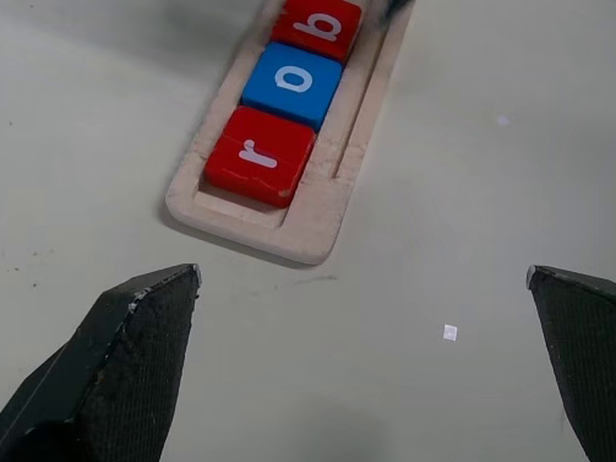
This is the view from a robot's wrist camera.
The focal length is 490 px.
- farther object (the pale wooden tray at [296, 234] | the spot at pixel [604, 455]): pale wooden tray at [296, 234]
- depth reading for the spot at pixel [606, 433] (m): 0.07
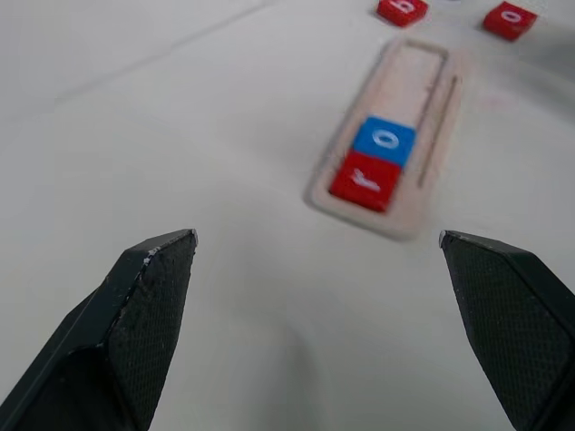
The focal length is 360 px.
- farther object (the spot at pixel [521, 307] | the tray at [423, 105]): tray at [423, 105]
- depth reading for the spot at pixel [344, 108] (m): 0.22
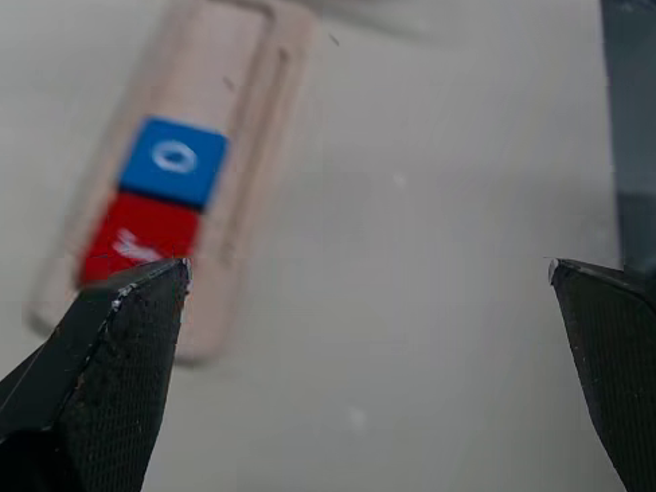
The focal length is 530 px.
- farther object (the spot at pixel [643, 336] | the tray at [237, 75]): tray at [237, 75]
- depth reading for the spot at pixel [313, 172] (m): 0.20
